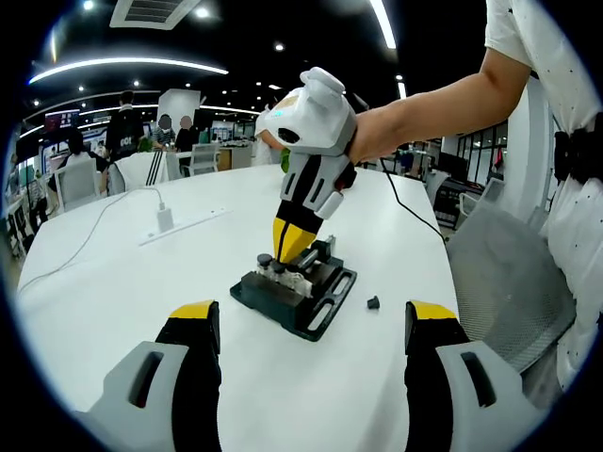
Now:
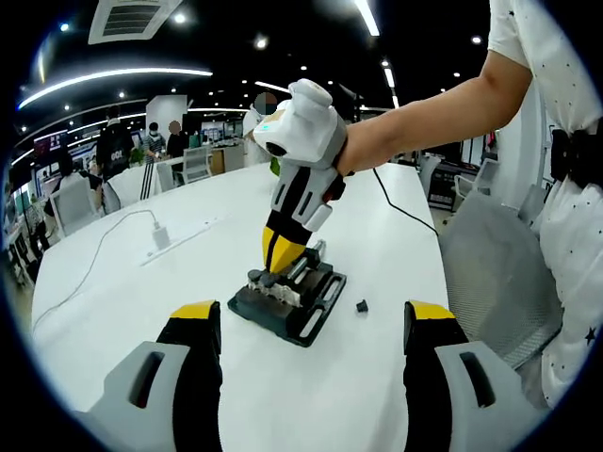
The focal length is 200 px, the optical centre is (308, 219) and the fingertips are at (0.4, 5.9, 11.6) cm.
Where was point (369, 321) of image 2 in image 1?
[379, 319]
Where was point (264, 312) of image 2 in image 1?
[271, 300]
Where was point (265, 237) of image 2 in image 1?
[275, 228]
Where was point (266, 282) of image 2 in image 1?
[276, 267]
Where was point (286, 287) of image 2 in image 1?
[298, 274]
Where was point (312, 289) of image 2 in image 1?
[322, 282]
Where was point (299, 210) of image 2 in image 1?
[310, 197]
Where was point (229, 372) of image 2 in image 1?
[227, 363]
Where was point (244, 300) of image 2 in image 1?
[250, 286]
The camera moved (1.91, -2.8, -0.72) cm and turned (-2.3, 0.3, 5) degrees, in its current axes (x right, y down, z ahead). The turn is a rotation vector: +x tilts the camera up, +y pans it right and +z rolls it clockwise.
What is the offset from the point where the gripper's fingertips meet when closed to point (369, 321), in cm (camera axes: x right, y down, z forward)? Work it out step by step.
Match in image 1: (379, 319)
Lens distortion: too large to triangulate
Depth ≈ 24.2 cm
Right of the camera ≈ 8.4 cm
Down from the camera ≈ 14.2 cm
From the fingertips = (right, down, depth) - fingertips = (8.4, 14.2, 24.2) - (0.4, 5.9, 11.6) = (8.0, 8.3, 12.6) cm
Between the fingers? no
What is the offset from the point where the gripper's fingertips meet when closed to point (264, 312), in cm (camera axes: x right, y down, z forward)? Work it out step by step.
Match in image 1: (271, 300)
Lens distortion: too large to triangulate
Depth ≈ 21.5 cm
Right of the camera ≈ -5.3 cm
Down from the camera ≈ 11.0 cm
From the fingertips = (right, down, depth) - fingertips = (-5.3, 11.0, 21.5) - (0.4, 5.9, 11.6) = (-5.7, 5.1, 9.9) cm
Between the fingers? no
